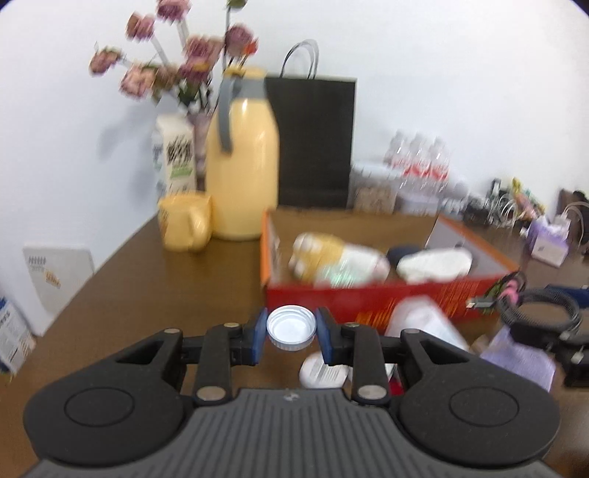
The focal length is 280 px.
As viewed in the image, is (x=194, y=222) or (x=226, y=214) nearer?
(x=194, y=222)

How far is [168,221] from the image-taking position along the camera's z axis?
0.43 m

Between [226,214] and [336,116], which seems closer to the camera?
[226,214]

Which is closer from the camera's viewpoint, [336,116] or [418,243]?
[418,243]

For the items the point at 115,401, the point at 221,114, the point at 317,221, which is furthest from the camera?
the point at 317,221

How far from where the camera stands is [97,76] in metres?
0.55

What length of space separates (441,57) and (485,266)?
66.2 centimetres

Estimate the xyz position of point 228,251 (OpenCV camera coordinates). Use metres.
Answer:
(-0.110, 0.009, 0.458)

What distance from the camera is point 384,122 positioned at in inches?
26.58

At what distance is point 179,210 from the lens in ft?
1.39

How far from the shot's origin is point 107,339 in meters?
0.24

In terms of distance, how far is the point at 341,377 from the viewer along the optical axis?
0.22 meters

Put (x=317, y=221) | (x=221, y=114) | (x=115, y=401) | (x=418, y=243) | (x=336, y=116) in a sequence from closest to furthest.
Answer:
1. (x=115, y=401)
2. (x=221, y=114)
3. (x=317, y=221)
4. (x=418, y=243)
5. (x=336, y=116)

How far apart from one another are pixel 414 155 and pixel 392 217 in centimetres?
33.4

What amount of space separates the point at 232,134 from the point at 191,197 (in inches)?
5.64

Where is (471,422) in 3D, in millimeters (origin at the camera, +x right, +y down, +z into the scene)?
(39, 39, 42)

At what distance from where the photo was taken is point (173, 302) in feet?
1.05

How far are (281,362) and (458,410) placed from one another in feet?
0.71

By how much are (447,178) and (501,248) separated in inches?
10.65

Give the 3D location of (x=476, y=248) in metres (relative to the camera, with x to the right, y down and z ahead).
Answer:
(0.291, 0.003, 0.365)

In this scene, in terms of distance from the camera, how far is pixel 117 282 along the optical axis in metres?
0.35

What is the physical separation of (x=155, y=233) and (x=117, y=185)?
13.69 inches

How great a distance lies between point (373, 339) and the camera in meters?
0.09
